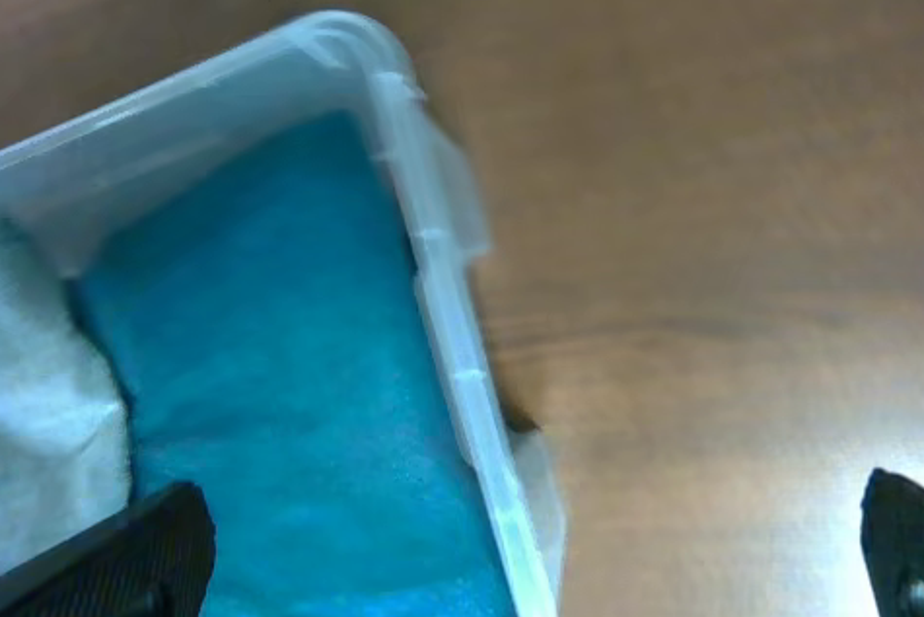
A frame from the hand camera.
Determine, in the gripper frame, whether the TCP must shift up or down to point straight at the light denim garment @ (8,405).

down

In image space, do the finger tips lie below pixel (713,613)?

no

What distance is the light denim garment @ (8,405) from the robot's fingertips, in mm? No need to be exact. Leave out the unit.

308

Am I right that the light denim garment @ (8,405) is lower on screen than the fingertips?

no

